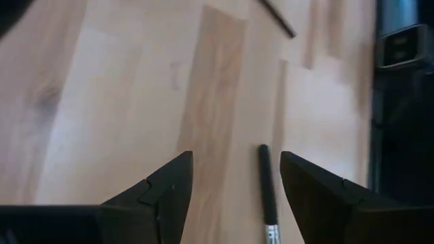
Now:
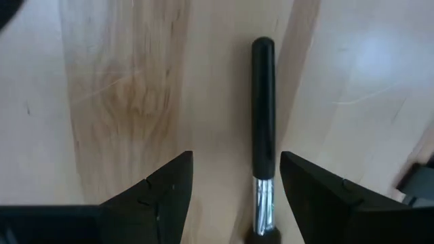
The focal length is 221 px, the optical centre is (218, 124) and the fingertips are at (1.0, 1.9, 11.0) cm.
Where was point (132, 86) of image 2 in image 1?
[203, 168]
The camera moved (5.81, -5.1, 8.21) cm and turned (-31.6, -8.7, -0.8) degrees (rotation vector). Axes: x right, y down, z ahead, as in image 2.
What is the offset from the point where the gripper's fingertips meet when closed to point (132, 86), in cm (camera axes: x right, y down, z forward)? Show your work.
In image 1: (203, 168)
Lens distortion: small
Without the rotation = (203, 168) rotated by (31.6, 8.7, 0.8) degrees = (238, 42)
Disparity in x = 238 - 132 = 106 px
Pixels from centre = 238 - 218 = 20 px
Depth = (focal length * move right - pixels from centre * move ahead) / disparity = (221 * 5.81 - 20 * 8.21) / 106 = (1284.01 - 164.2) / 106 = 1119.81 / 106 = 10.6 cm
Right of the camera = (x - centre x) * depth / focal length = (132 - 218) * 10.6 / 221 = -4.1 cm
Down from the camera = (y - centre y) * depth / focal length = (86 - 124) * 10.6 / 221 = -1.8 cm
From the fingertips = (right, down, depth) - fingertips = (-4.1, -1.8, 10.6) - (1.0, 1.9, 11.0) = (-5.1, -3.7, -0.4) cm
Between the fingers? no
